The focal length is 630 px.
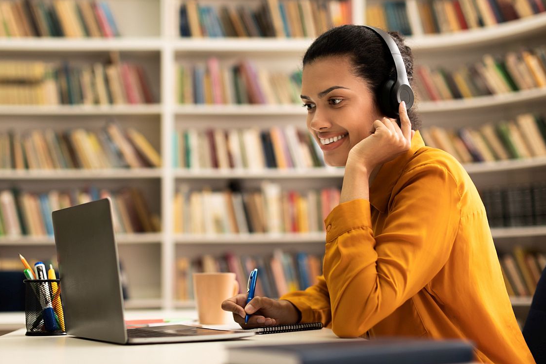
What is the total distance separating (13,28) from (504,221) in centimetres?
304

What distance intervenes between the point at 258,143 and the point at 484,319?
2.70m

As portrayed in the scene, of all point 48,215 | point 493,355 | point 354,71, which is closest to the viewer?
point 493,355

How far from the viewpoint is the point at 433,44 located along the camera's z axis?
3.70 metres

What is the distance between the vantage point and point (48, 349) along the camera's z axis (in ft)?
3.32

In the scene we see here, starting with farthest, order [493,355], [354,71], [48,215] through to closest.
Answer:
1. [48,215]
2. [354,71]
3. [493,355]

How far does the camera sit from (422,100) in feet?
12.2

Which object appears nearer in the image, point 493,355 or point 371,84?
point 493,355

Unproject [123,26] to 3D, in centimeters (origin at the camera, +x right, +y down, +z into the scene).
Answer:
(-95, -99, 397)

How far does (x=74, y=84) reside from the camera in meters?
3.71

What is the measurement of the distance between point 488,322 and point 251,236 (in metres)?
2.57

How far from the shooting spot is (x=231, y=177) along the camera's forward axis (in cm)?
378

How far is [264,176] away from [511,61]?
1536mm

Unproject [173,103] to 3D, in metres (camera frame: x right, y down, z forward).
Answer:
(-0.59, -0.47, 3.73)

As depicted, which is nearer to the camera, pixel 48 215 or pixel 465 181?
pixel 465 181

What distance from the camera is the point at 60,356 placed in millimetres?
910

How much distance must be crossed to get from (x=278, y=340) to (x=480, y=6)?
10.3 feet

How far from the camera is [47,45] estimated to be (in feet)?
12.1

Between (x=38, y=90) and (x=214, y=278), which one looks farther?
(x=38, y=90)

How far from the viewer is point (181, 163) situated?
370 centimetres

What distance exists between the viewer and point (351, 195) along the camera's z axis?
45.7 inches

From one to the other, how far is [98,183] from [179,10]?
45.9 inches

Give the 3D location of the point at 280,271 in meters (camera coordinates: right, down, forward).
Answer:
(0.04, 0.53, 3.67)
